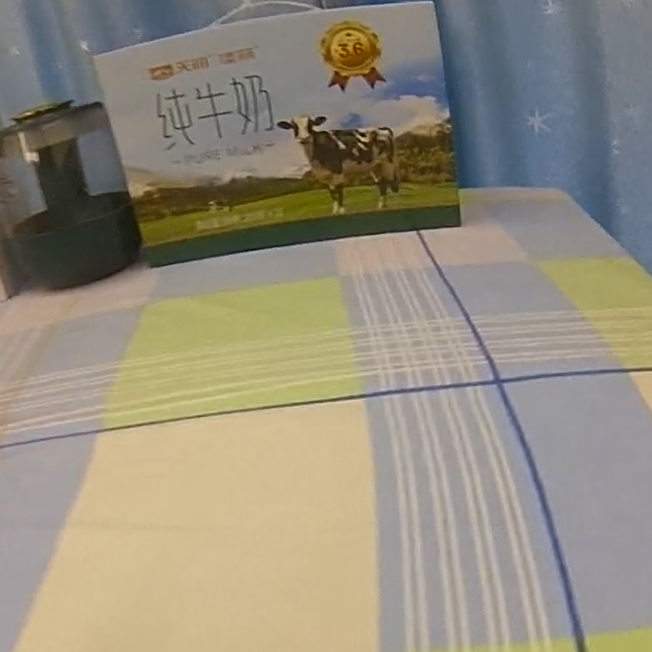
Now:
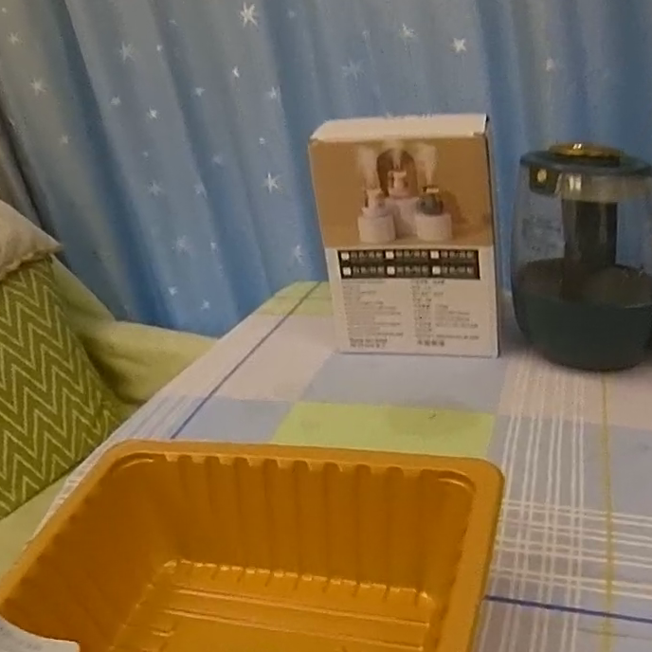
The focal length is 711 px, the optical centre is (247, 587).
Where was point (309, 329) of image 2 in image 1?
out of view
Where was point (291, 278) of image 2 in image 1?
out of view
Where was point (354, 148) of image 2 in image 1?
out of view
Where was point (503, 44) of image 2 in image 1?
[49, 38]
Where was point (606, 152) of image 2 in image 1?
[54, 105]
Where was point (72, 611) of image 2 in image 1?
out of view
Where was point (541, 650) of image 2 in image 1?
out of view
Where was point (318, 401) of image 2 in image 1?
out of view
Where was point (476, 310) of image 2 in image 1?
out of view
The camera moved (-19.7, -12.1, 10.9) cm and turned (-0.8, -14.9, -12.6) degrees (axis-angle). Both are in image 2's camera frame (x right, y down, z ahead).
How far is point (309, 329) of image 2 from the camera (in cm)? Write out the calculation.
Match in image 1: out of view, so can't triangulate
Depth by eye ≈ 61.2 cm
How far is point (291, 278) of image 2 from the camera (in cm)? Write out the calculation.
Match in image 1: out of view, so can't triangulate
Depth by eye ≈ 100.3 cm
